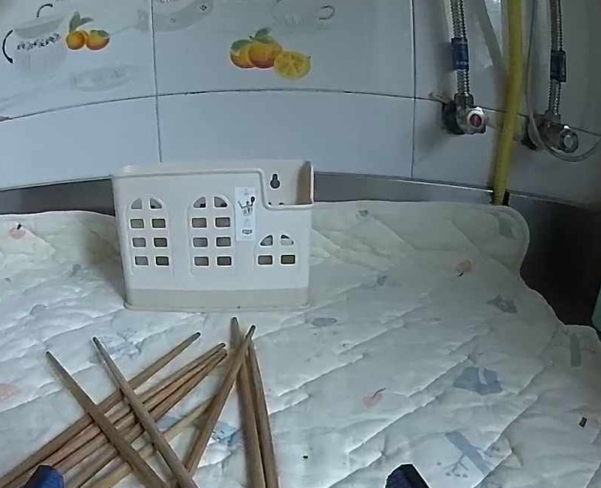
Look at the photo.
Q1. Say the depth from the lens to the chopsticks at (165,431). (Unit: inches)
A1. The chopsticks at (165,431) sits about 10.7 in away.

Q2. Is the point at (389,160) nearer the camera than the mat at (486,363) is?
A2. no

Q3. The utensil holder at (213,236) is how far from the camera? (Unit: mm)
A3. The utensil holder at (213,236) sits about 433 mm away.

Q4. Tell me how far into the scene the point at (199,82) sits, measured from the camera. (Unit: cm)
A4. Looks like 56.8 cm.

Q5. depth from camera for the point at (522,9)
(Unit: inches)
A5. Approximately 18.9 in.

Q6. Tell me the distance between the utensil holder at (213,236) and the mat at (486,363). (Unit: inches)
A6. approx 10.8 in

